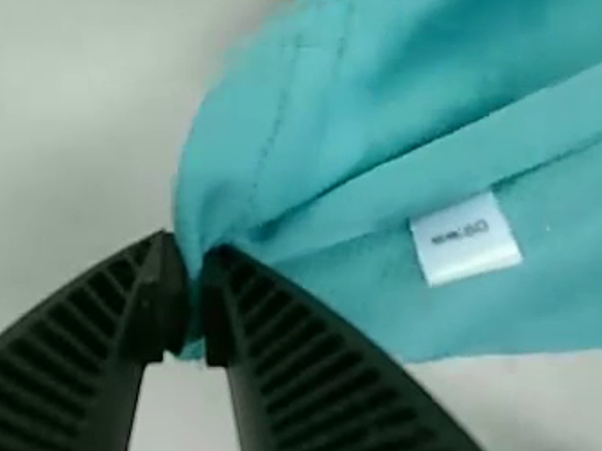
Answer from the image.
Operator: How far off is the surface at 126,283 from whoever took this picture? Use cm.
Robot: 12.1 centimetres
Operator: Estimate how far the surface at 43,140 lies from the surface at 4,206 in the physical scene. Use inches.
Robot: 1.1 inches
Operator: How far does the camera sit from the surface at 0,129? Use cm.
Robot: 25.8 centimetres
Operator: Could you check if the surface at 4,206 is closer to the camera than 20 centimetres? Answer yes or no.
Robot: No
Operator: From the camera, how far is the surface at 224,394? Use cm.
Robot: 28.3 centimetres
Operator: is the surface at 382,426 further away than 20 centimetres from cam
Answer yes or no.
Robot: No
